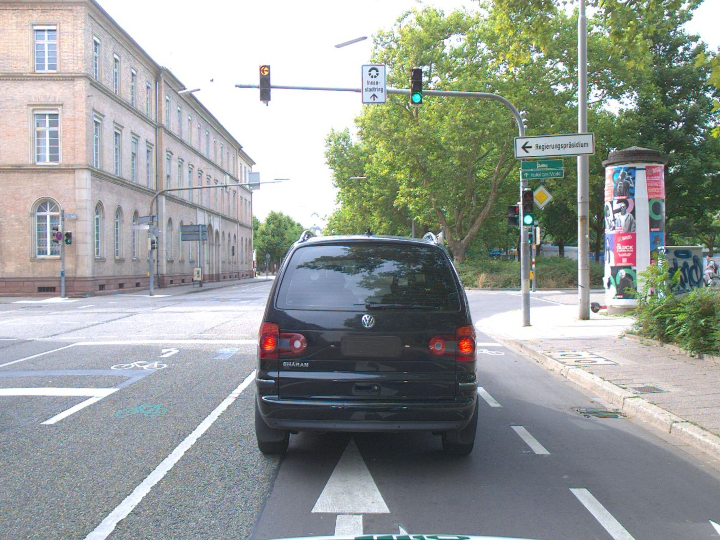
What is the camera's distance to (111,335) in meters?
16.1

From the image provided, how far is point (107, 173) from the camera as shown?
37.9 metres

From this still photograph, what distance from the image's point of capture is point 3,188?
35020 mm

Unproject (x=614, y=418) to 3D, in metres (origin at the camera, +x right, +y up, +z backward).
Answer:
(2.62, -1.46, -7.43)

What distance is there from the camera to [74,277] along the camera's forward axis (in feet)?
115

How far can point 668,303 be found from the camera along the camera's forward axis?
11.6m

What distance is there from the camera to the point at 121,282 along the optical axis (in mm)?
39750

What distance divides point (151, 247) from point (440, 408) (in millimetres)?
35104

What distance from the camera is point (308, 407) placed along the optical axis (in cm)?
502

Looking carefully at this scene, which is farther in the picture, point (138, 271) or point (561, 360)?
point (138, 271)

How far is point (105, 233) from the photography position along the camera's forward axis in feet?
124

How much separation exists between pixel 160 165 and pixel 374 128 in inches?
628

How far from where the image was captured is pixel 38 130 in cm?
3521

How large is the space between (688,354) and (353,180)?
2072 inches

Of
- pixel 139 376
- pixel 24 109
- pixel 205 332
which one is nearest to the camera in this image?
pixel 139 376

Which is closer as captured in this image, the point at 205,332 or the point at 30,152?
the point at 205,332

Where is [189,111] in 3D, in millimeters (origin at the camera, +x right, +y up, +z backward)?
(-12979, 11516, -55594)

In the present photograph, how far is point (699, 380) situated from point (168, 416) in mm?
6183

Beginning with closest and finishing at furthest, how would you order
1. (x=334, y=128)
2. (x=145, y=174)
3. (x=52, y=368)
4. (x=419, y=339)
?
(x=419, y=339), (x=52, y=368), (x=145, y=174), (x=334, y=128)

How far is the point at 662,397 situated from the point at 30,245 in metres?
33.3

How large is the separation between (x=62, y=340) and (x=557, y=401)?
10.8m

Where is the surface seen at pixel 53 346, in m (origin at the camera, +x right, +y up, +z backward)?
(-5.96, -1.41, -14.27)
